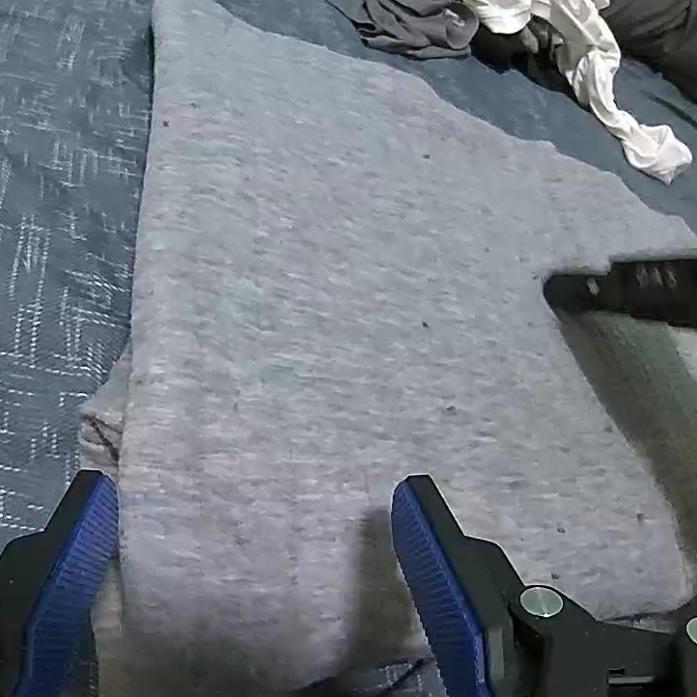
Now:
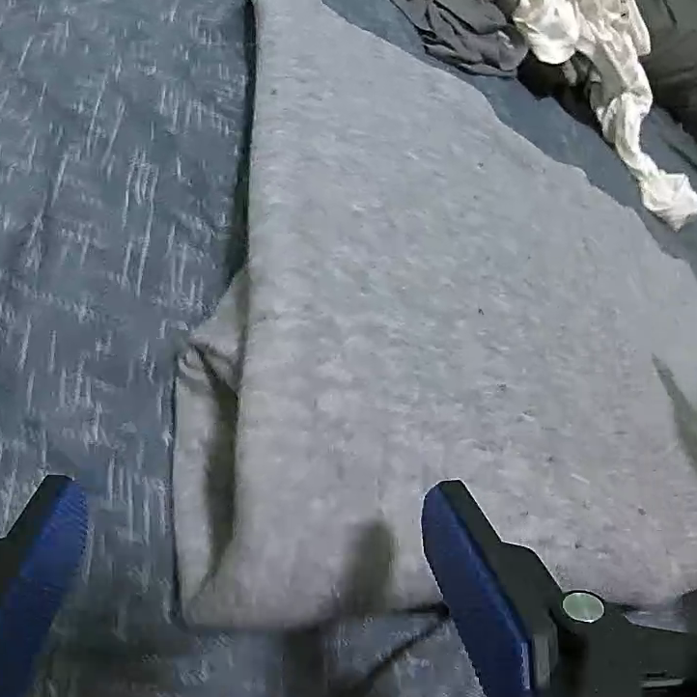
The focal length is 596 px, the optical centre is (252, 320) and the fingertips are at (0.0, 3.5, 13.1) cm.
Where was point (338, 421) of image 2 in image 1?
[232, 485]
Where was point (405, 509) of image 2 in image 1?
[325, 571]
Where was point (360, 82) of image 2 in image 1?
[272, 94]
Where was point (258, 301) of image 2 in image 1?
[135, 363]
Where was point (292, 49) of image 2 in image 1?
[187, 74]
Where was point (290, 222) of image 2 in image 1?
[175, 267]
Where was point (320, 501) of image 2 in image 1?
[216, 574]
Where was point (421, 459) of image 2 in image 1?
[340, 513]
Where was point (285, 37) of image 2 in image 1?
[178, 62]
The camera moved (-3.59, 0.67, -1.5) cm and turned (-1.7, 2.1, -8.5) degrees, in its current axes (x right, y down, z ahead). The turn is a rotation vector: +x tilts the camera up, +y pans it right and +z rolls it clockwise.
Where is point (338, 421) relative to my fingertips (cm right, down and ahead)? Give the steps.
Same point in image 1: (232, 485)
Lens distortion: small
Corrected for the turn = (232, 485) rotated by (1.7, -2.1, 8.5) degrees = (188, 460)
Parallax in x = 188 − 338 = -150 px
Pixels from centre = 188 − 252 = -64 px
Depth = (focal length × move right − pixels from centre × move ahead) ÷ parallax = (596 × (-3.59) − (-64) × (-1.5)) ÷ (-150) = (-2139.64 − 96) ÷ (-150) = -2235.64 ÷ (-150) = 14.9 cm
Right of the camera = (x − centre x) × depth ÷ focal length = (338 − 252) × 14.9 ÷ 596 = 2.2 cm
Down from the camera = (y − centre y) × depth ÷ focal length = (421 − 320) × 14.9 ÷ 596 = 2.5 cm
Offset = (right, down, depth) − fingertips = (2.2, 2.5, 14.9) − (0.0, 3.5, 13.1) = (2.2, -1.0, 1.8) cm
Is that point where the fingertips would close? no
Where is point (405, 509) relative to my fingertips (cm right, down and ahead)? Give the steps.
Same point in image 1: (325, 571)
Lens distortion: noticeable, but triangulation still works here
Corrected for the turn = (325, 571) rotated by (1.7, -2.1, 8.5) degrees = (266, 556)
Parallax in x = 266 − 405 = -139 px
Pixels from centre = 266 − 252 = 14 px
Depth = (focal length × move right − pixels from centre × move ahead) ÷ parallax = (596 × (-3.59) − 14 × (-1.5)) ÷ (-139) = (-2139.64 − (-21)) ÷ (-139) = -2118.64 ÷ (-139) = 15.2 cm
Right of the camera ≈ 4.2 cm
Down from the camera ≈ 5.1 cm
Offset = (right, down, depth) − fingertips = (4.2, 5.1, 15.2) − (0.0, 3.5, 13.1) = (4.2, 1.6, 2.1) cm
Is that point where the fingertips would close? no
